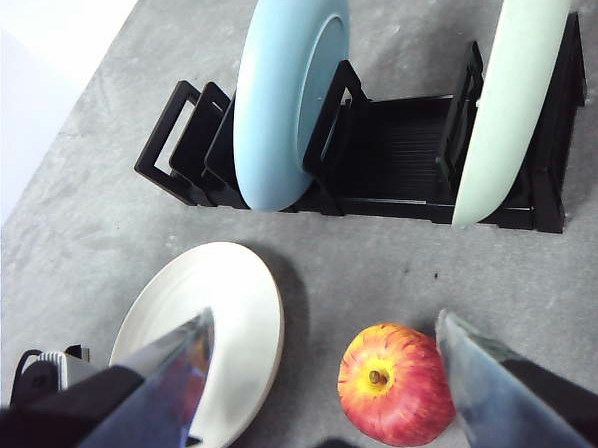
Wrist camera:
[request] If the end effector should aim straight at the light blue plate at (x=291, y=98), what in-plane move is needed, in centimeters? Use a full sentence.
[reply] In the plane perpendicular to the gripper's axis, the tool must move to align with the light blue plate at (x=291, y=98) by 2.3 cm to the left and 5.1 cm up.
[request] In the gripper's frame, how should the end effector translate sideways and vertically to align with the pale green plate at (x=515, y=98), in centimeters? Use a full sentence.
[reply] Aligning the claw with the pale green plate at (x=515, y=98) in the gripper's own frame takes 8.0 cm to the right and 5.8 cm up.
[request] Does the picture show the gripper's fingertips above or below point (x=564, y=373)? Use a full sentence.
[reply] The gripper's fingertips appear above point (x=564, y=373) in the picture.
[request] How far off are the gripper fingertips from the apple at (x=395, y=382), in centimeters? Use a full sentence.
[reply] The Euclidean distance from the gripper fingertips to the apple at (x=395, y=382) is 13.9 cm.
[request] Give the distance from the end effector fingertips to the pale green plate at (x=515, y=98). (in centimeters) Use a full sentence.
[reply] Measured from the fingertips, the pale green plate at (x=515, y=98) is 13.1 cm away.
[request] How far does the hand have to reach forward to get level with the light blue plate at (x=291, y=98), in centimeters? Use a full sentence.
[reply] Along where the gripper points, the separation between its tips and the light blue plate at (x=291, y=98) is 18.3 cm.
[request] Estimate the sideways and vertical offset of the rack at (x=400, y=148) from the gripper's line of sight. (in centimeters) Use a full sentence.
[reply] You point straight at the rack at (x=400, y=148) after moving 6.6 cm to the right and 0.0 cm up.
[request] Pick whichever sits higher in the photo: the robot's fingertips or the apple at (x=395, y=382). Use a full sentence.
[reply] The robot's fingertips are higher in the photo.
